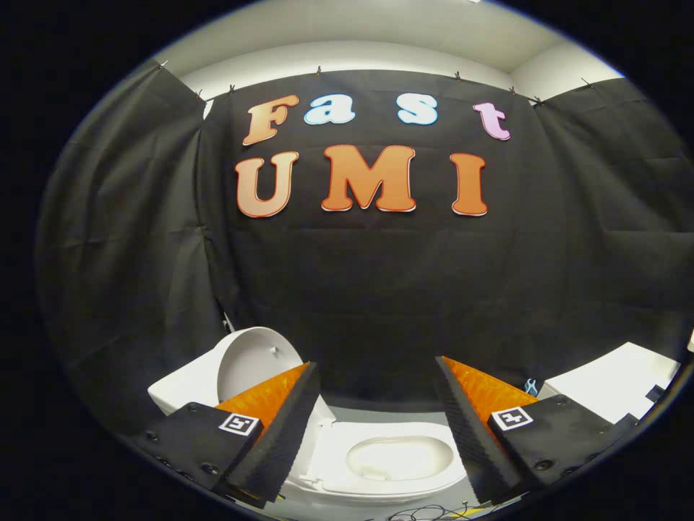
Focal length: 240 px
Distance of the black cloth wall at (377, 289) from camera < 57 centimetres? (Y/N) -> N
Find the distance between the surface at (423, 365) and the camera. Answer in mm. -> The depth is 1030 millimetres.
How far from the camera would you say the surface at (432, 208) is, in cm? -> It's about 94.9 centimetres away.
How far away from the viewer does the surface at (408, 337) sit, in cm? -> Estimated at 101.8 centimetres.
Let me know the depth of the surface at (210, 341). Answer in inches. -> It's roughly 40.0 inches from the lens.
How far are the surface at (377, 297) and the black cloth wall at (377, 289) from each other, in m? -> Around 0.041 metres, point to point.
